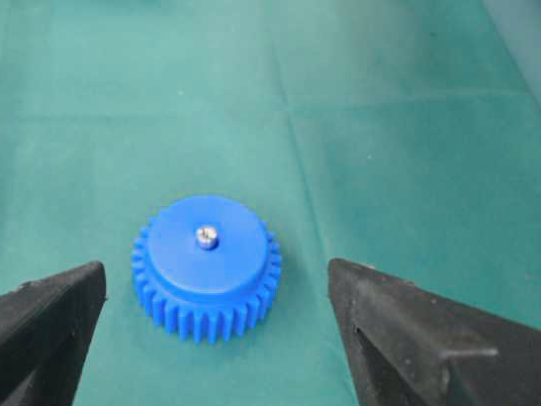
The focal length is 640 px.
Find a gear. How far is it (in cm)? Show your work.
Location: (206, 268)
Edge pixels: (132, 269), (280, 269)
Span in pixels = 280 - 132 = 148 px
Physical span ≈ 9.1 cm
Distance from the camera = focal length * physical span / span in pixels = 640 * 9.1 / 148 = 39.4 cm
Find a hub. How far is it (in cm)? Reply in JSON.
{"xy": [207, 237], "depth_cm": 38.6}
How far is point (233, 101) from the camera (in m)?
0.515
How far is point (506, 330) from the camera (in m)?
0.098
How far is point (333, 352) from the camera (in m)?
0.393
